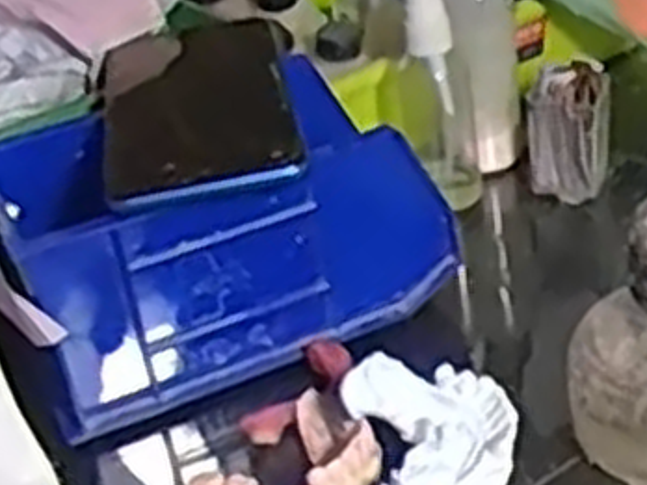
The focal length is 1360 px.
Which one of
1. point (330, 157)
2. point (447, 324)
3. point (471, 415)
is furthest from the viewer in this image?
point (447, 324)

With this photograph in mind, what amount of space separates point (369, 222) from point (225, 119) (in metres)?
0.188

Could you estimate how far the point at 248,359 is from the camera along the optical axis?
0.547 meters

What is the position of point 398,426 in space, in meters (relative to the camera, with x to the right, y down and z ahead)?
(0.026, 0.064, 0.473)

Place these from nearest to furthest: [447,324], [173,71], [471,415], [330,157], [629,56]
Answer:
[471,415]
[330,157]
[447,324]
[173,71]
[629,56]

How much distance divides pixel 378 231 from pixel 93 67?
159 mm

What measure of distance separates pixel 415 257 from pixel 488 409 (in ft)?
0.334

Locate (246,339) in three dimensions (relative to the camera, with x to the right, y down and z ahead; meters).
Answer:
(-0.030, 0.038, 0.542)

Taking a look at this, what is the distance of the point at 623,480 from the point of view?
0.457 meters

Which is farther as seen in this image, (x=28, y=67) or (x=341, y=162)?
(x=28, y=67)

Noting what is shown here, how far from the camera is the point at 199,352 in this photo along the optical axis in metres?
0.542

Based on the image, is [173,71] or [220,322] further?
[173,71]

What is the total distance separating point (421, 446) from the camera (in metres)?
0.462

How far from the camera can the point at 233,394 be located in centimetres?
54.9

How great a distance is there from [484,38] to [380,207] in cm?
13.1

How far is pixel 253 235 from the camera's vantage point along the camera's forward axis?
0.523 m

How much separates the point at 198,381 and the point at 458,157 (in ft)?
0.564

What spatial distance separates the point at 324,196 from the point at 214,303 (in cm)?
5.9

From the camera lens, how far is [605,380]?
45.3 centimetres

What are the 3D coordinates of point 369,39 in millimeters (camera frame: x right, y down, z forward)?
(23, -102, 683)

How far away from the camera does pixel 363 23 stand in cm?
69.5

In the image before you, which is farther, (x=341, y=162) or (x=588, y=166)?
(x=588, y=166)

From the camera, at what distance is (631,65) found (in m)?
0.744
